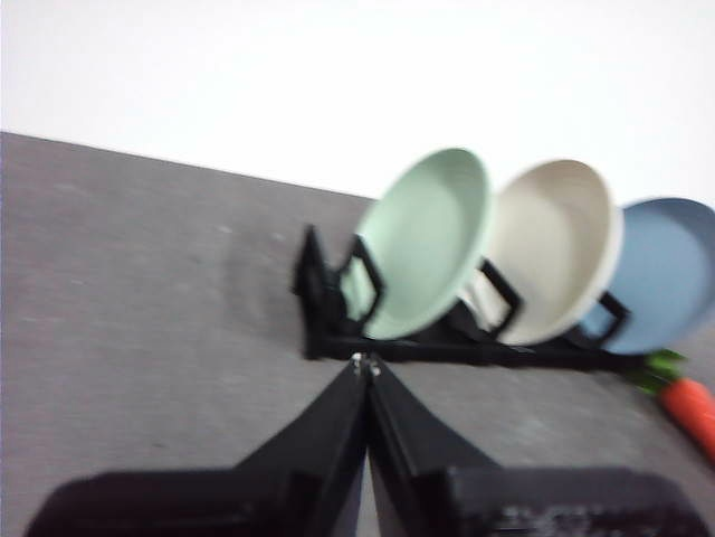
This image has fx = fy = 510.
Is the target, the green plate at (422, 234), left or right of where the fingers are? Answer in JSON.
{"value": "right"}
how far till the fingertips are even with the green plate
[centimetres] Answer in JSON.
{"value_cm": 37.5}
